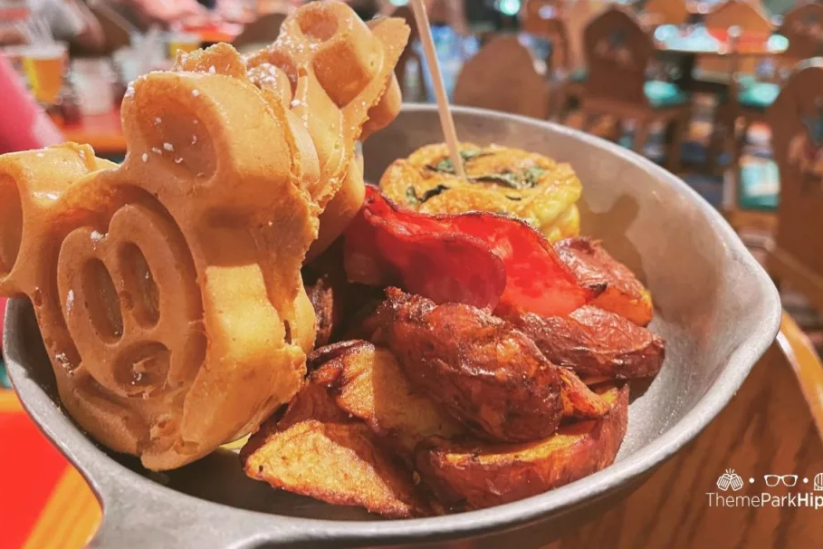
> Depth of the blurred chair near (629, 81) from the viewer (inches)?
141.8in
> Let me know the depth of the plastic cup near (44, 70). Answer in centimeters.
196.6cm
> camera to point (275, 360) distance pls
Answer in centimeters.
67.9cm
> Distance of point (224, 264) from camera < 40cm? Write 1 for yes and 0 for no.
0
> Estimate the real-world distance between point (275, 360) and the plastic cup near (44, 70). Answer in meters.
1.563m
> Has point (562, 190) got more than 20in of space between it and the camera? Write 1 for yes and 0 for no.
1
